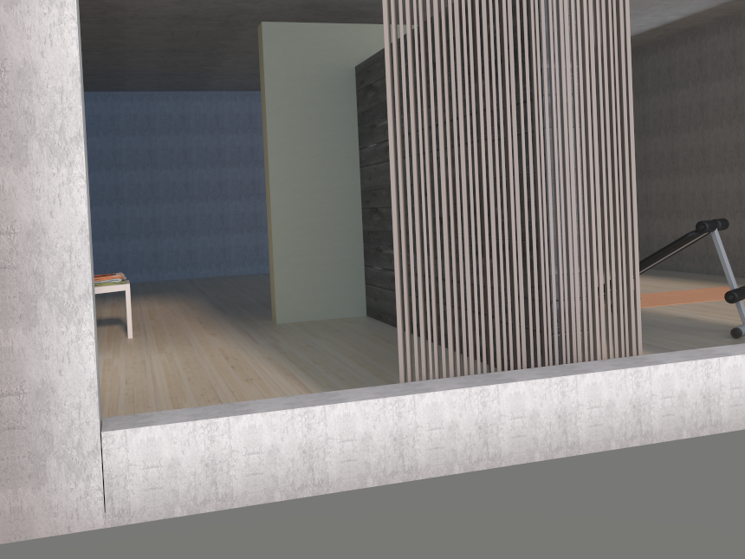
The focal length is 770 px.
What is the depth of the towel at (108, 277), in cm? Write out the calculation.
Endpoints: (93, 279), (126, 276)
Real size ≈ 25.8 cm
Size in the image = sqrt((126 - 93)^2 + (279 - 276)^2) = 33 px
Distance from the camera = focal length * real size / size in the image = 770 * 25.8 / 33 = 602.0 cm
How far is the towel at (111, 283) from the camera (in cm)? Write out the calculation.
Endpoints: (94, 285), (128, 281)
Real size ≈ 27.3 cm
Size in the image = sqrt((128 - 94)^2 + (285 - 281)^2) = 34 px
Distance from the camera = focal length * real size / size in the image = 770 * 27.3 / 34 = 618.3 cm
